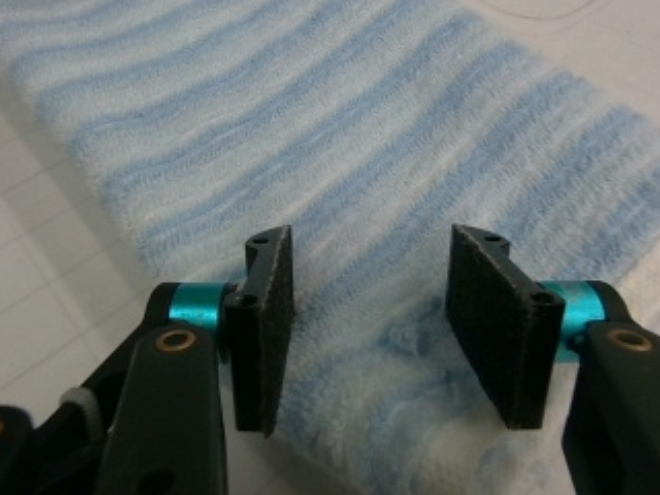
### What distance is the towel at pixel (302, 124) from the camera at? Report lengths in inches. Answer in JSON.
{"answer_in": 6}

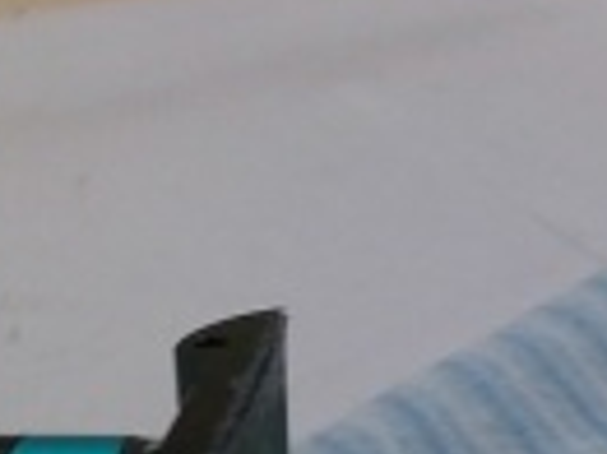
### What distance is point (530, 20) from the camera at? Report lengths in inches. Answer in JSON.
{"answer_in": 17}

